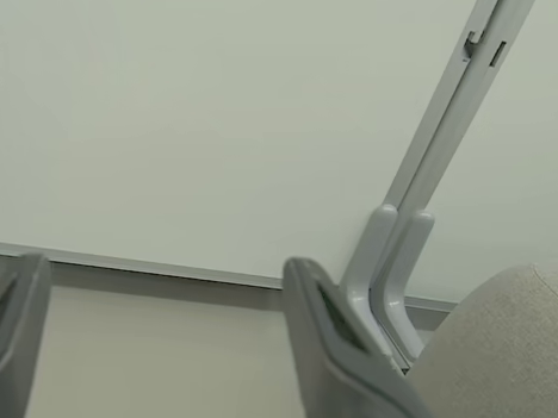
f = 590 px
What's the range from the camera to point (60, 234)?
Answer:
Roughly 80.5 centimeters from the viewpoint.
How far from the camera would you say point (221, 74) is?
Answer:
Around 75.9 centimeters.
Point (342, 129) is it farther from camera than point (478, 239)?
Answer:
no
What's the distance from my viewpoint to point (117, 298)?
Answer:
89.6 centimeters from the camera.
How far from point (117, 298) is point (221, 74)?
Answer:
I get 38.6 centimeters.
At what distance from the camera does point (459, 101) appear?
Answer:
About 88.5 centimeters from the camera.
